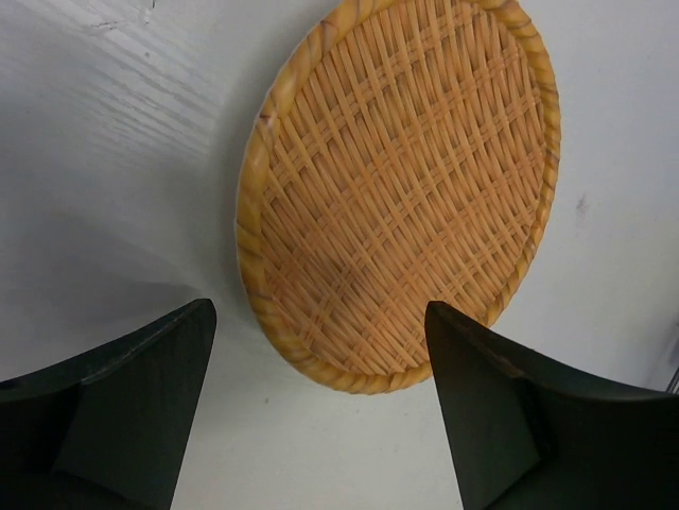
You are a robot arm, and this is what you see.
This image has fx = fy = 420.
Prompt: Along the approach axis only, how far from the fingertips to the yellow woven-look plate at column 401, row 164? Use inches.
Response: The yellow woven-look plate at column 401, row 164: 2.3 in.

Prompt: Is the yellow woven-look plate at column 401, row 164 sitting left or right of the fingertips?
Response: The yellow woven-look plate at column 401, row 164? right.

